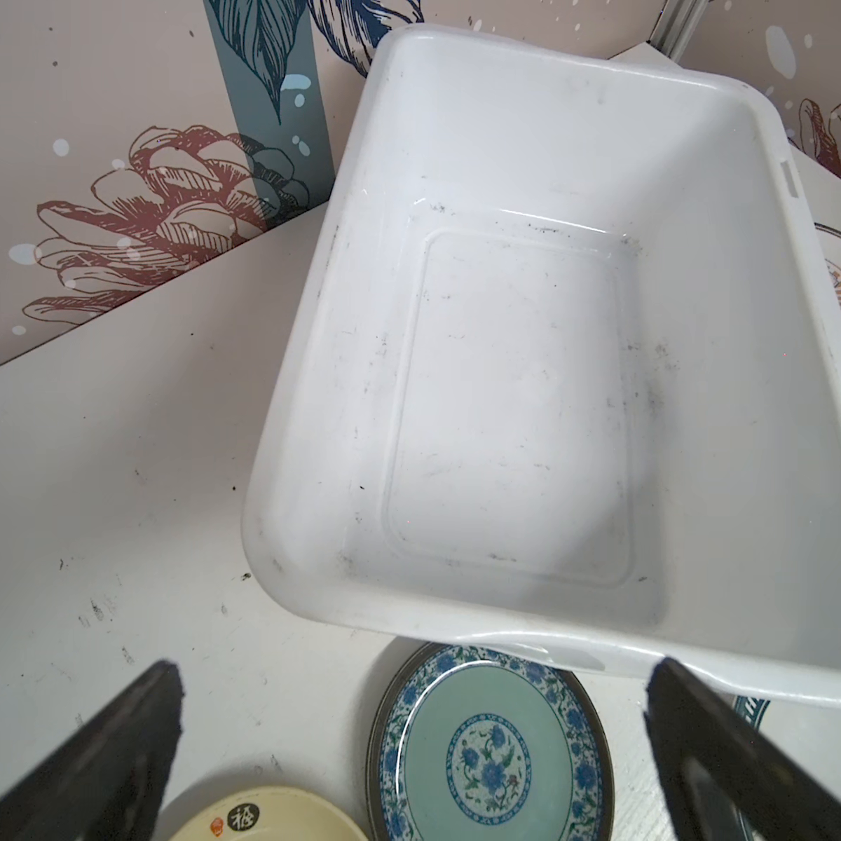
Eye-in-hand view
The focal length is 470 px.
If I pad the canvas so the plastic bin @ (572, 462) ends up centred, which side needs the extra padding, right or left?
right
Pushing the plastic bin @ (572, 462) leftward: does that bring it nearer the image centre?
yes
